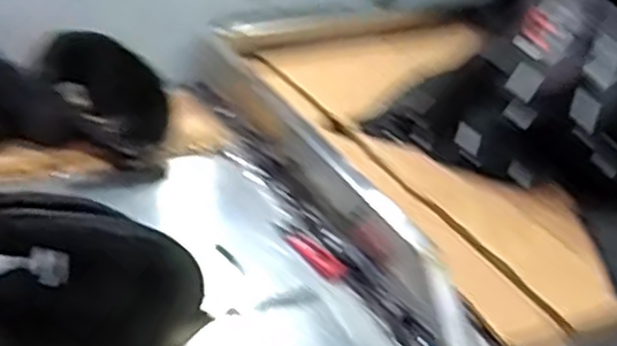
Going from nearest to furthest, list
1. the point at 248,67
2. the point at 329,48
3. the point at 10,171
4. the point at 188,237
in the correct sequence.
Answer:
the point at 188,237, the point at 10,171, the point at 248,67, the point at 329,48

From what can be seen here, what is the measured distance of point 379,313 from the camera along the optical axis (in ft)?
2.18

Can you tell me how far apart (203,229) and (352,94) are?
38.5cm

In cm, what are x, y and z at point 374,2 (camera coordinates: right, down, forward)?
(9.8, -25.4, 116.0)

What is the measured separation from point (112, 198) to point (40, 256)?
0.535ft

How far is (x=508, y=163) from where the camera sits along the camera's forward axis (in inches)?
31.33

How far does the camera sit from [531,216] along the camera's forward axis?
0.75 metres

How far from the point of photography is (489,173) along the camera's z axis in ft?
2.64

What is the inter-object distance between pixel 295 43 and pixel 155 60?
20.6 centimetres

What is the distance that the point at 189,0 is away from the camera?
1087 millimetres

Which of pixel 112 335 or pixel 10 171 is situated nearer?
pixel 112 335

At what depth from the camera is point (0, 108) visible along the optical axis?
847 millimetres

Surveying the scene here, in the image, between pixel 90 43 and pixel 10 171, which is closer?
pixel 10 171

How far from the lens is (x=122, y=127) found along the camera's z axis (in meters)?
0.90

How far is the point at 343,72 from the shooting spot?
1.09 metres

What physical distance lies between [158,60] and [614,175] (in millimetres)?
649

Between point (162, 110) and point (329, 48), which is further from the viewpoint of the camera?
point (329, 48)

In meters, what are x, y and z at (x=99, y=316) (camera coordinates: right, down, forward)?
(-0.171, 0.118, 0.625)

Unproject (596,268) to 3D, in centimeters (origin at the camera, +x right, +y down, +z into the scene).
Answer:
(25.3, 8.4, 68.9)

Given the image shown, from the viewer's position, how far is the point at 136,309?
0.62 m

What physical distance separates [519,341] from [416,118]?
32.7cm

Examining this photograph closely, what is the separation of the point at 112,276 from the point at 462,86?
0.44 metres

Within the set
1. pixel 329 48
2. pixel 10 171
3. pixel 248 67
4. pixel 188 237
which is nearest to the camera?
pixel 188 237
